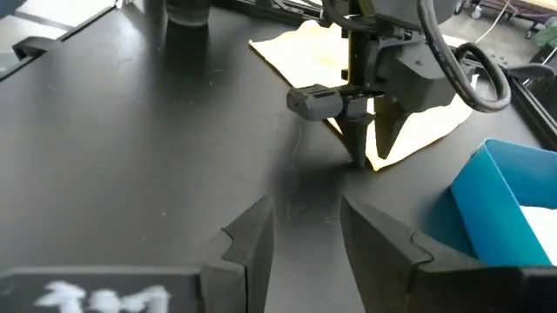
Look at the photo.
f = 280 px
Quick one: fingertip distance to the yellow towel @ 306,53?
40.3cm
